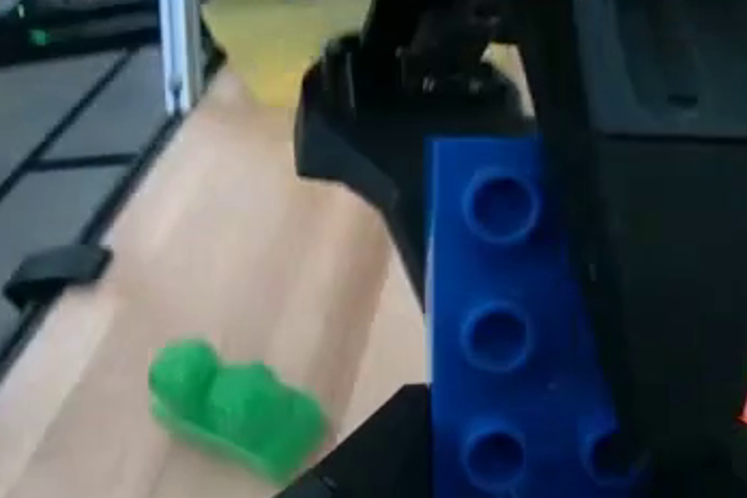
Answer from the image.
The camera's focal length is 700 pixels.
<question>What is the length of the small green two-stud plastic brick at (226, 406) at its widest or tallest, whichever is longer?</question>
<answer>6.7cm</answer>
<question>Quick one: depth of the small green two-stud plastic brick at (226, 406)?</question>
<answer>24.1cm</answer>
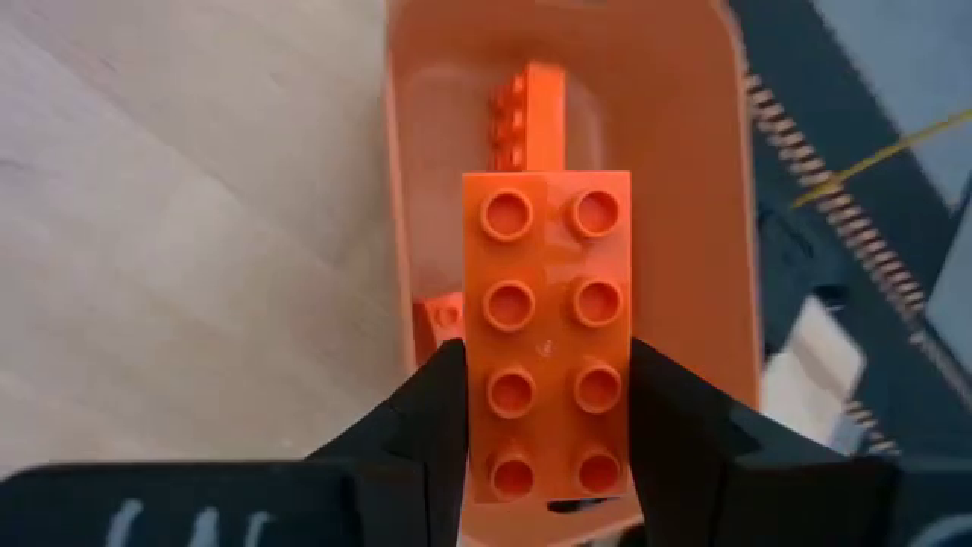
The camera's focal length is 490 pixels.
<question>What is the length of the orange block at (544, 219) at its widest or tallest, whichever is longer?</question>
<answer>6.2cm</answer>
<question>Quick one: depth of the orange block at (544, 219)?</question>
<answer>9.2cm</answer>
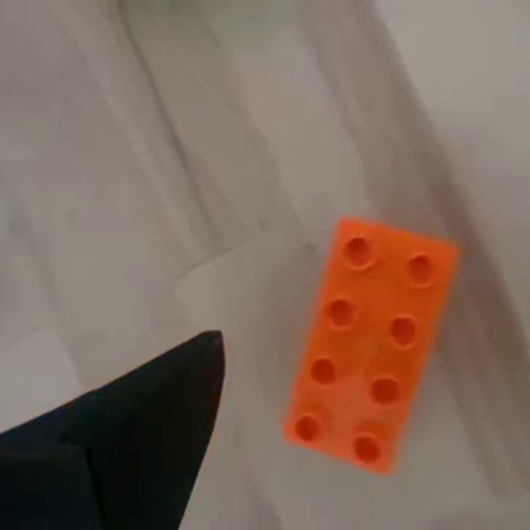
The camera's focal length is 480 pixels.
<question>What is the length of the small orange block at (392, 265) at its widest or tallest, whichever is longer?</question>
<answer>6.1cm</answer>
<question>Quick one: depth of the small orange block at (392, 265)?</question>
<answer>12.0cm</answer>
